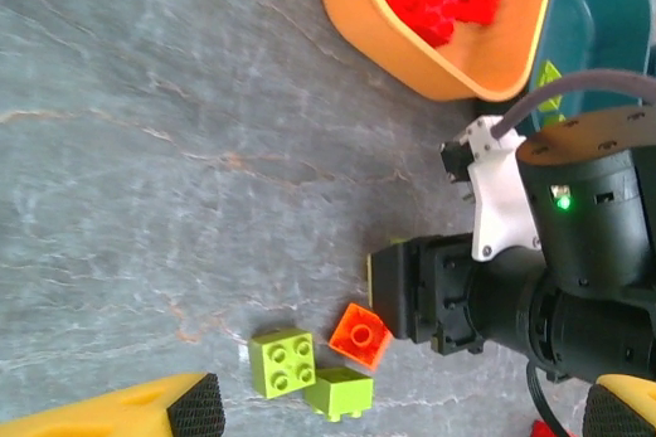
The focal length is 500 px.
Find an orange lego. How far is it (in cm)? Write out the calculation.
Pixel: (361, 335)
Edge pixels: (339, 322), (385, 349)
Size in the image = √((385 − 339)² + (349 − 322)²) = 53 px
True size ≈ 3.5 cm
Depth = focal length × true size / size in the image = 500 × 3.5 / 53 = 33.0 cm
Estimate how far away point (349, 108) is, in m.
0.340
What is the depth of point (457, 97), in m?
0.351
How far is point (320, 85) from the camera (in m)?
0.326
